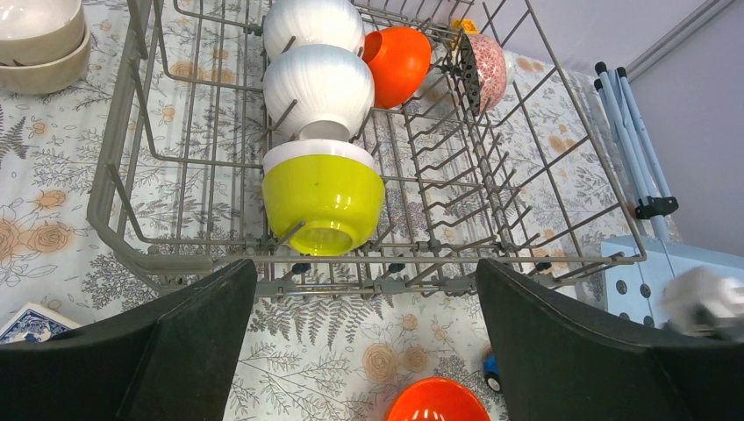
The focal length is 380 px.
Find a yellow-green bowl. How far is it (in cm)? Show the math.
Pixel: (324, 190)
Edges: (265, 205), (382, 205)
Size in pixels = 382 - 265 = 117 px
True size ≈ 10.0 cm
Depth = focal length × true size / size in pixels = 380 × 10.0 / 117 = 32.5 cm
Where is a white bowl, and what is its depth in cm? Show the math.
Pixel: (321, 21)
Edges: (263, 31), (362, 23)
Size in pixels = √((362 - 263)² + (31 - 23)²) = 99 px
True size ≈ 10.9 cm
Depth = focal length × true size / size in pixels = 380 × 10.9 / 99 = 41.8 cm
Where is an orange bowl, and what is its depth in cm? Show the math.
Pixel: (396, 57)
Edges: (390, 28), (408, 98)
Size in pixels = √((408 - 390)² + (98 - 28)²) = 72 px
True size ≈ 8.8 cm
Depth = focal length × true size / size in pixels = 380 × 8.8 / 72 = 46.4 cm
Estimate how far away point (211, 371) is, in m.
0.106
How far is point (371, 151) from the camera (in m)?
0.516
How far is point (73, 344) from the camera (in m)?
0.061
